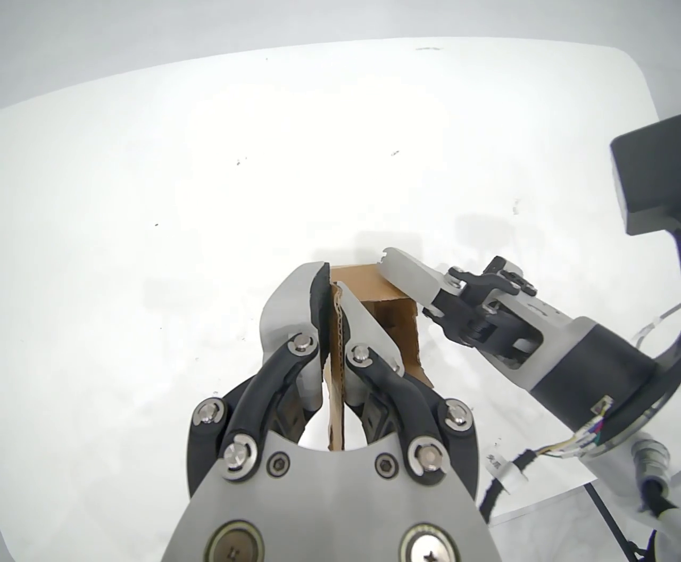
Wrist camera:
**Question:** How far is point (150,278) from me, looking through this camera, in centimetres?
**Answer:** The camera is 26.6 centimetres from point (150,278).

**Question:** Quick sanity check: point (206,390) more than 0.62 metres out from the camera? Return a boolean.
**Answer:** false

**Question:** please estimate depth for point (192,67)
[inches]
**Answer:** Point (192,67) sits about 10.8 inches away.

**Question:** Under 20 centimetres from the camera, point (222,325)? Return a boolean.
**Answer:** false

